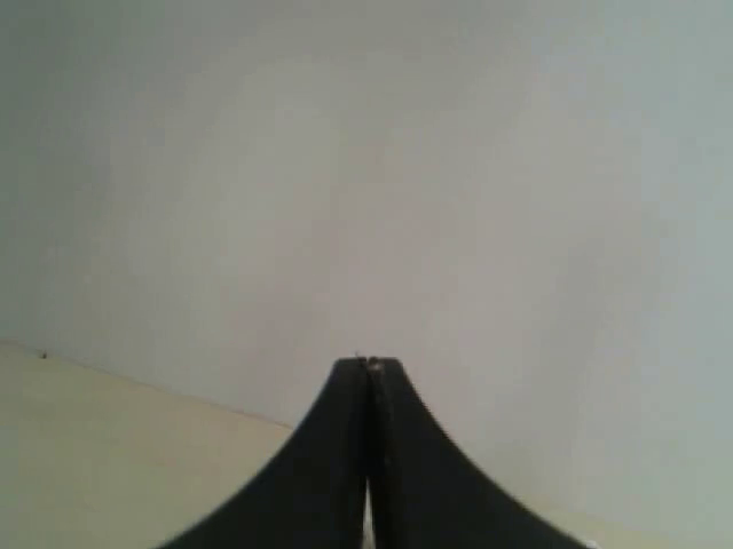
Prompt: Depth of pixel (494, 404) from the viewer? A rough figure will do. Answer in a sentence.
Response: The camera sees pixel (494, 404) at a depth of 75cm.

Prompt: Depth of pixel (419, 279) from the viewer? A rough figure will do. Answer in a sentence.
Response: The camera sees pixel (419, 279) at a depth of 70cm.

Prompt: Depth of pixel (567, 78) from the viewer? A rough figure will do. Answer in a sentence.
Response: The camera sees pixel (567, 78) at a depth of 63cm.

